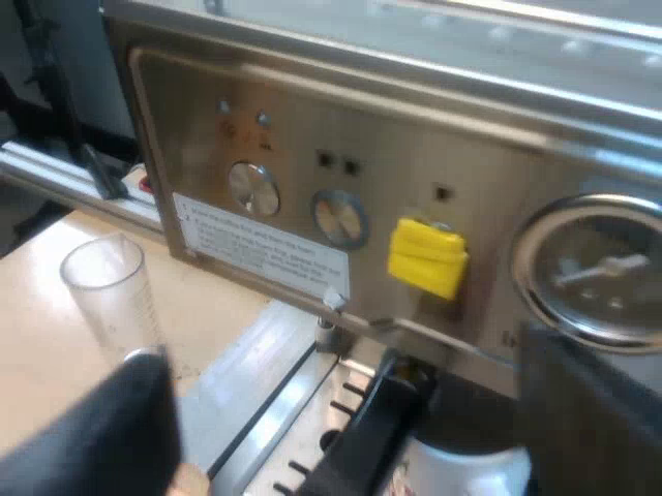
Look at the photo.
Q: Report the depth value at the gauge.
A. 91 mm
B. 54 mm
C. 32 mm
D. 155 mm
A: D. 155 mm
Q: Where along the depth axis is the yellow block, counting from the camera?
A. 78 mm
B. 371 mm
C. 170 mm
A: C. 170 mm
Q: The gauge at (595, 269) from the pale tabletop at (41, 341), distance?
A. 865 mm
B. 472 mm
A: B. 472 mm
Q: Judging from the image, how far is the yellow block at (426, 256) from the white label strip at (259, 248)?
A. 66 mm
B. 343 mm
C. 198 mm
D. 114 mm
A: A. 66 mm
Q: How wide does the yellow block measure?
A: 22 mm
